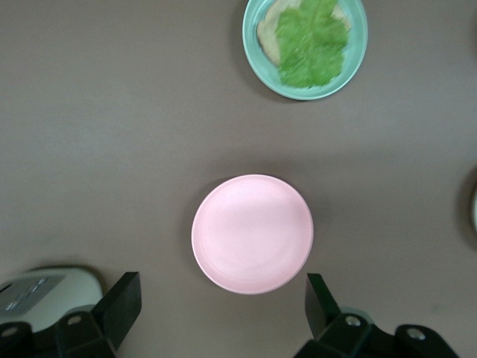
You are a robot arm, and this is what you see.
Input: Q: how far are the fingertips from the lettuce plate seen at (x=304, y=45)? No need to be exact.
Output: I'd put it at 40 cm.
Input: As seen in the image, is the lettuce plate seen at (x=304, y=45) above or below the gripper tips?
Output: The lettuce plate seen at (x=304, y=45) appears above the gripper tips in the image.
